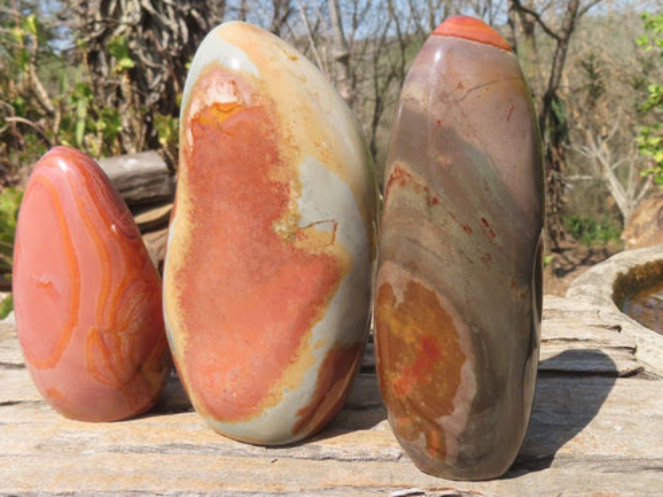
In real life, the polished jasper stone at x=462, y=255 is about 19.0 centimeters long.
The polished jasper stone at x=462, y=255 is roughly 6.5 centimeters across.
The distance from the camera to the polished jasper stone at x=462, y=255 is 31.4 centimeters.
